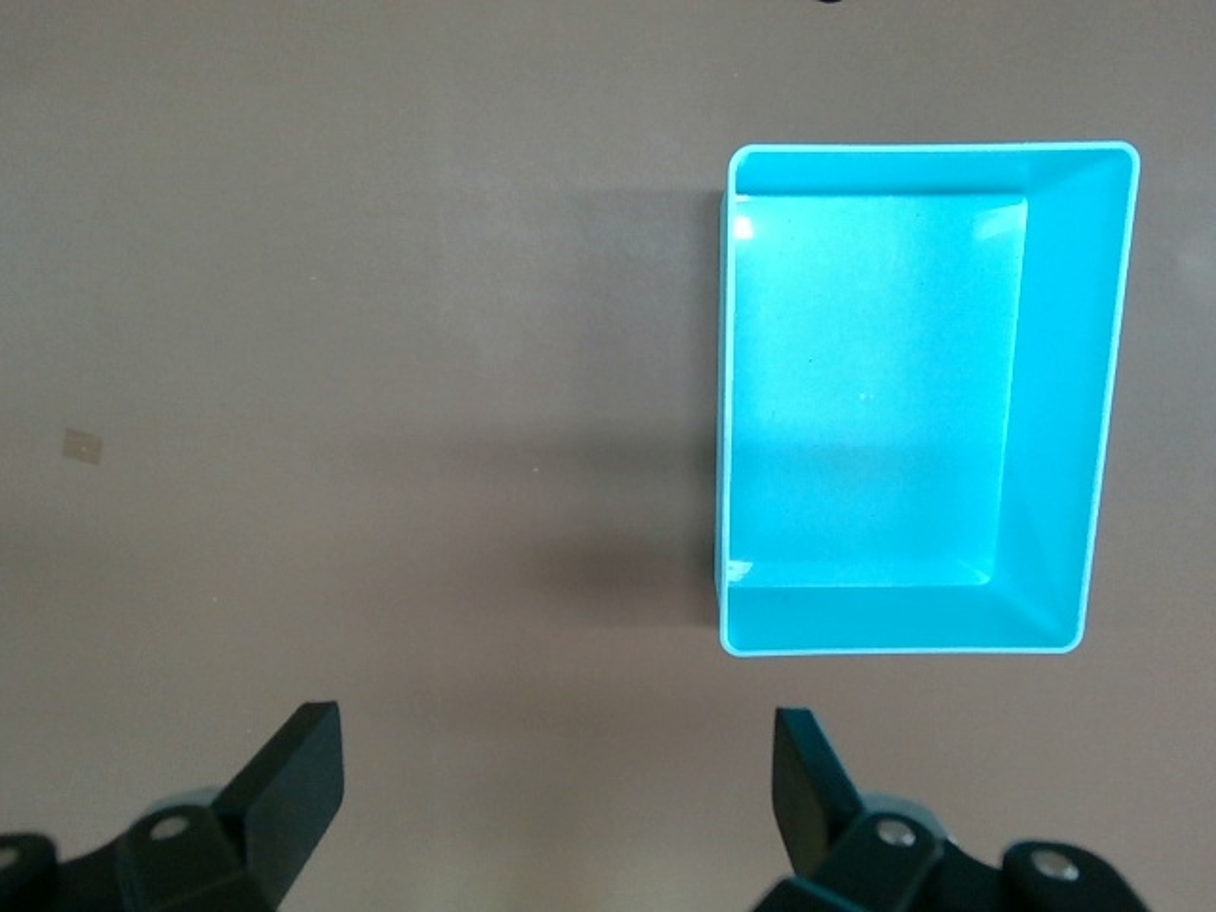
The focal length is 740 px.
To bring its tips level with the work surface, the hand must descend 404 millimetres.
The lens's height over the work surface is 555 millimetres.
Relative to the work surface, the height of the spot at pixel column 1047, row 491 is 47 millimetres.
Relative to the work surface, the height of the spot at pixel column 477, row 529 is 0 millimetres.
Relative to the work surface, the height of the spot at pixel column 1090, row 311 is 67 millimetres.
